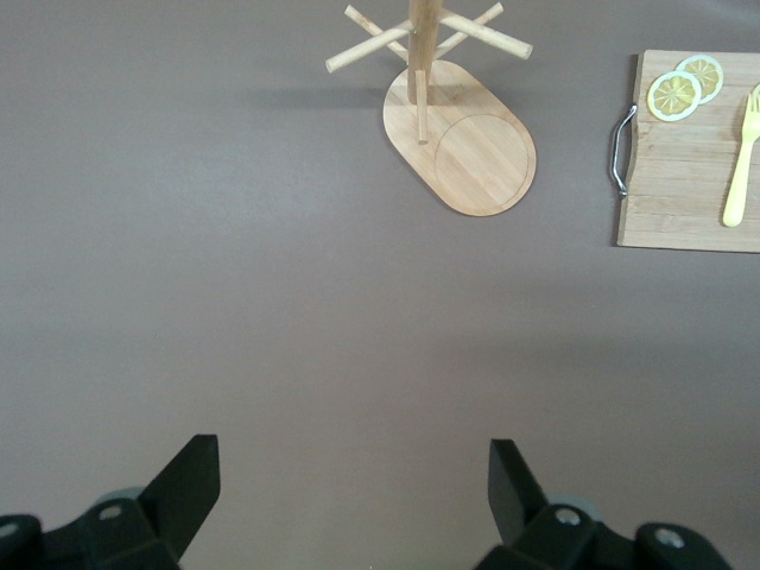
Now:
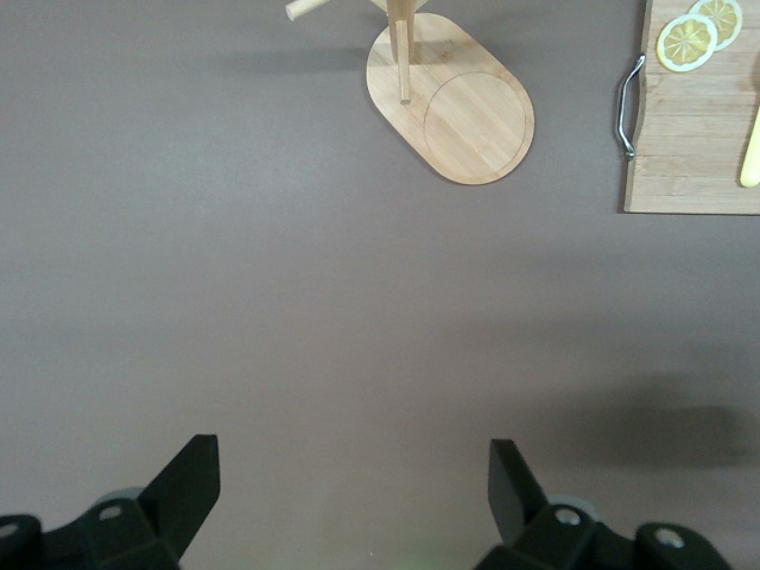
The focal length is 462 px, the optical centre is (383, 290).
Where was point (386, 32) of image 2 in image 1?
[403, 76]
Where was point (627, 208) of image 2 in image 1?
[620, 242]
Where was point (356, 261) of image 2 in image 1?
[367, 284]
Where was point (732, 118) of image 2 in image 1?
[715, 164]
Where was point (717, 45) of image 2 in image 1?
[701, 99]
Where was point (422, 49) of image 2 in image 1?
[435, 91]
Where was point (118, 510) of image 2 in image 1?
on the gripper
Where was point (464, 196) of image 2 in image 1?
[470, 226]
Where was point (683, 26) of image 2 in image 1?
[670, 81]
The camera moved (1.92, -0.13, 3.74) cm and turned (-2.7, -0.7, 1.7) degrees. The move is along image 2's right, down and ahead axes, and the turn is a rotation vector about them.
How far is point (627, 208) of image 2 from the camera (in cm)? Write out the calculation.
Match in image 1: (620, 242)
Lens distortion: small
Corrected for the turn = (620, 242) rotated by (2.7, 0.7, -1.7) degrees = (627, 212)
Disparity in y = 212 - 208 = 4 px, too small to triangulate
Depth ≈ 54.7 cm
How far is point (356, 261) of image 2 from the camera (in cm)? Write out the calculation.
Match in image 1: (367, 284)
Lens distortion: small
Corrected for the turn = (367, 284) rotated by (2.7, 0.7, -1.7) degrees = (372, 263)
Disparity in x = 372 - 356 = 16 px
Pixels from centre = 372 - 383 = -11 px
Depth = (focal length × move right - pixels from centre × move ahead) / disparity = (462 × 1.92 - (-11) × 3.74) / 16 = (887.04 - (-41.14)) / 16 = 928.18 / 16 = 58.0 cm
